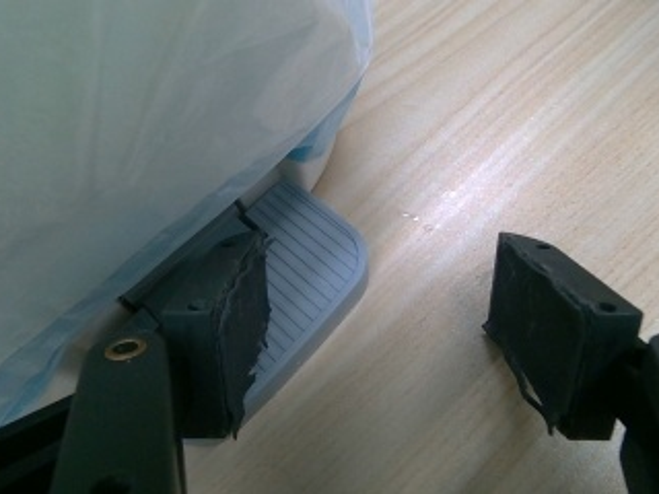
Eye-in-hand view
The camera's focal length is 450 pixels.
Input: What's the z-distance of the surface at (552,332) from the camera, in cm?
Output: 7.1 centimetres
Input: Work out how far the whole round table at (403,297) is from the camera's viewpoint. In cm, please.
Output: No whole round table in view, so I can't say.
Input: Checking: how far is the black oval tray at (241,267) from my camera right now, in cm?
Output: I can't find the black oval tray in this picture.
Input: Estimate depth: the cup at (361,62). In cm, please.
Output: I can't see the cup here.
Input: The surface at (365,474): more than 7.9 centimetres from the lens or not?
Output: Yes
